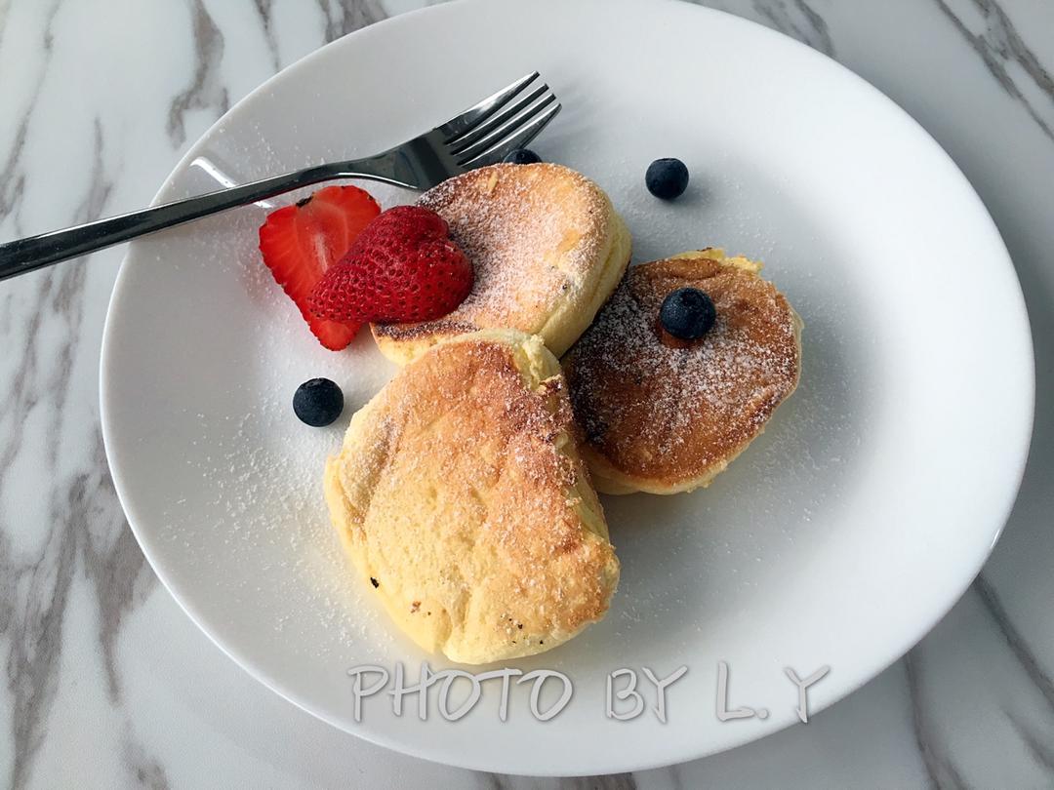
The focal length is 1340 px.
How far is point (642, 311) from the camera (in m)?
0.370
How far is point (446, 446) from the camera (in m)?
0.339
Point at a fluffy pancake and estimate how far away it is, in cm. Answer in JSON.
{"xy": [473, 500], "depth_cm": 33.4}
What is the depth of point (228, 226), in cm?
39.5
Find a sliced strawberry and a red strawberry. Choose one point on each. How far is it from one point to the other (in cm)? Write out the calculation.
Sliced strawberry: at (316, 248), depth ≈ 38.9 cm
Red strawberry: at (396, 271), depth ≈ 35.8 cm
Offset in the image plane ≈ 2.8 cm
Depth offset = 38.9 - 35.8 = 3.1 cm
Total distance = sqrt(offset in the image plane^2 + depth offset^2) = sqrt(2.8^2 + 3.1^2) = 4.2 cm
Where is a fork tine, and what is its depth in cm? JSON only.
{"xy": [484, 108], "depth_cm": 41.2}
